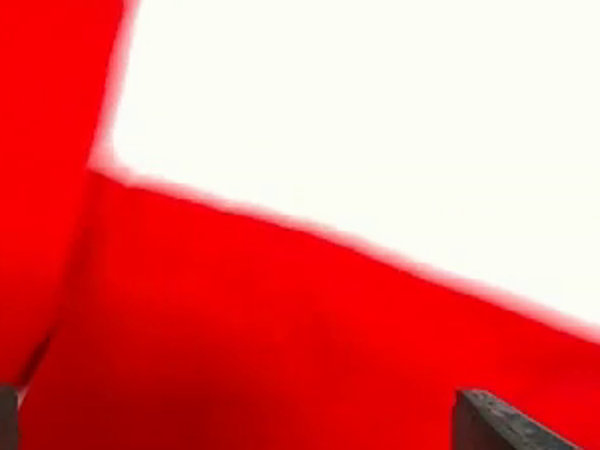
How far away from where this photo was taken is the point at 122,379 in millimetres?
269

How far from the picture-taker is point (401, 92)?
0.963ft

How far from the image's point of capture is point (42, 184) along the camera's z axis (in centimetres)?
23.6

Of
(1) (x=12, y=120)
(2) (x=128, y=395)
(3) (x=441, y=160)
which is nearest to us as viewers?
(1) (x=12, y=120)

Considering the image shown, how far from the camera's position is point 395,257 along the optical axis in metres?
0.29

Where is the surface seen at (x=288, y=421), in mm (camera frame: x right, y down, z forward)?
(-4, 71, 278)

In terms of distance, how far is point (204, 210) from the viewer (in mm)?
275

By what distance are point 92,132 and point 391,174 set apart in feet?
0.35

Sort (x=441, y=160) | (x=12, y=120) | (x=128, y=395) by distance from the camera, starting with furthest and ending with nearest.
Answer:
(x=441, y=160), (x=128, y=395), (x=12, y=120)

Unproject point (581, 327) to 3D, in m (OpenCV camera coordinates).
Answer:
(0.106, 0.039, 0.299)

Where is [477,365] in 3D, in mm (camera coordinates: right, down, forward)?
(66, 53, 291)

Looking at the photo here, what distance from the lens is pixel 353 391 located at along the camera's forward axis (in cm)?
28.2

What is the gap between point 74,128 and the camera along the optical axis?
24.6 centimetres

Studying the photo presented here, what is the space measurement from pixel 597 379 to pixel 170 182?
0.17 metres

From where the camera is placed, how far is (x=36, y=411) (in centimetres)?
26.4

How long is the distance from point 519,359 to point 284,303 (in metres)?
0.09

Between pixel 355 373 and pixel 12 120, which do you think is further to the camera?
pixel 355 373

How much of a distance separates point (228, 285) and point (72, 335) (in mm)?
57

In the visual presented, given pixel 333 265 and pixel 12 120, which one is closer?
pixel 12 120

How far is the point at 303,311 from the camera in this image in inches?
11.03

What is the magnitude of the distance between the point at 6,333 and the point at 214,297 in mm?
72

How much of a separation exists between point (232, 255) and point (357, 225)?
1.85 inches

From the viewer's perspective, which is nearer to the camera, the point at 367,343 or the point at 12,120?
the point at 12,120
